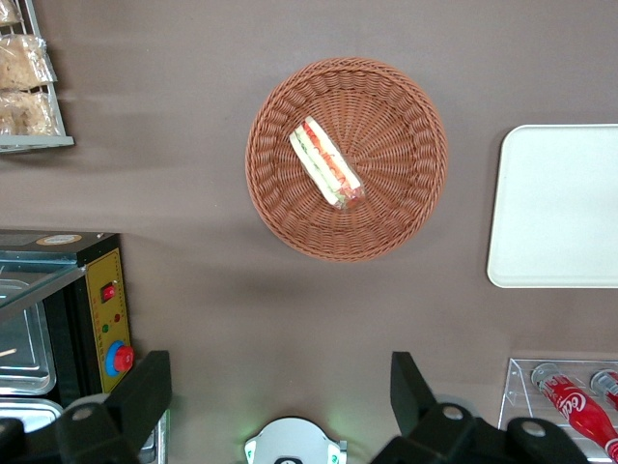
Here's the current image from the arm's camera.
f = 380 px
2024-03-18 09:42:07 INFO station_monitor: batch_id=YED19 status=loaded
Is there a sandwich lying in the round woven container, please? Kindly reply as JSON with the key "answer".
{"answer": "yes"}
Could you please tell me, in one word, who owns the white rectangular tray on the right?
Unknown
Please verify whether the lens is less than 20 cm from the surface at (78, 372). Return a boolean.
false
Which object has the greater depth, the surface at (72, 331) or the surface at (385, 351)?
surface at (385, 351)
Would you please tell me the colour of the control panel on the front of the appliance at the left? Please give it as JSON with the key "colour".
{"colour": "yellow"}
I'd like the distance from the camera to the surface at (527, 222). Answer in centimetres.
60.9
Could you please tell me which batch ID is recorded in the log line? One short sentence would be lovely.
The recorded batch ID is YED19.
